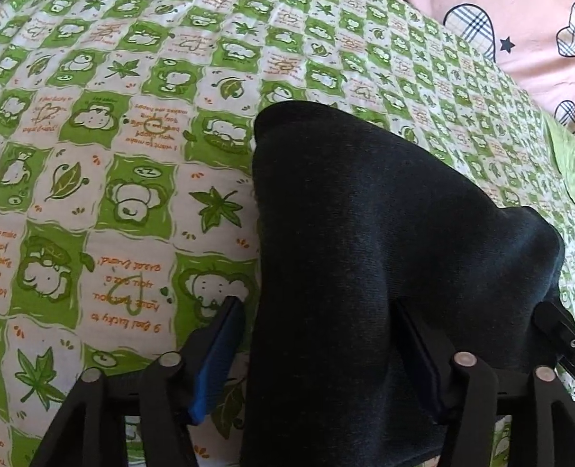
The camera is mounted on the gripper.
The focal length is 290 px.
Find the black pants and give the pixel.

361,249

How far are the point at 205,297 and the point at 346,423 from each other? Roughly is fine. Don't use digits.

three inches

